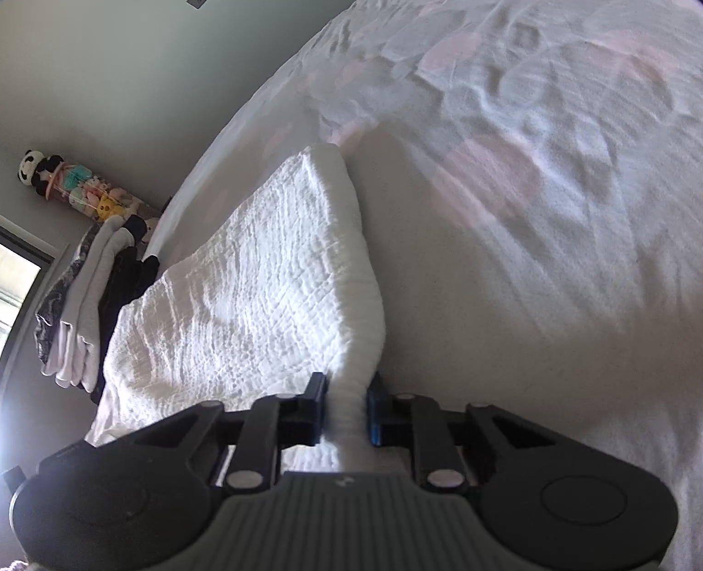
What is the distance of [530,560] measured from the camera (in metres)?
0.032

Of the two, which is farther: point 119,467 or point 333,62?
point 333,62

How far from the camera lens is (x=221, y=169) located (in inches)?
25.59

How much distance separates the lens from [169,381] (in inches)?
10.72

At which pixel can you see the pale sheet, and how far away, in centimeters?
(535, 198), 14.5 centimeters

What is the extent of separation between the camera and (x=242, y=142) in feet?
2.068

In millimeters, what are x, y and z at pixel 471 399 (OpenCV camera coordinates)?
(49, 46, 127)

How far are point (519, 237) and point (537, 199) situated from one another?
23 millimetres

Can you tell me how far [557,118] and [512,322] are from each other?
0.404ft

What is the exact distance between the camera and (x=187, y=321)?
0.286 m

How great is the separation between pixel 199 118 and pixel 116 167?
63.4 centimetres

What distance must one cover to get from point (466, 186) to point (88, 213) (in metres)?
2.228

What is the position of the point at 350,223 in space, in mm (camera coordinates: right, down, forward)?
(-1, -35, 191)

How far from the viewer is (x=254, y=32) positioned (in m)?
1.340

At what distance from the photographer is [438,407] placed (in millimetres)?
88

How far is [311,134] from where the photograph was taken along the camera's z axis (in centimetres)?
37.9

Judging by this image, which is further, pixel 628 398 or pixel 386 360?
pixel 386 360

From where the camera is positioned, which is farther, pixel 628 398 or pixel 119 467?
pixel 628 398

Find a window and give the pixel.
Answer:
[10, 303]
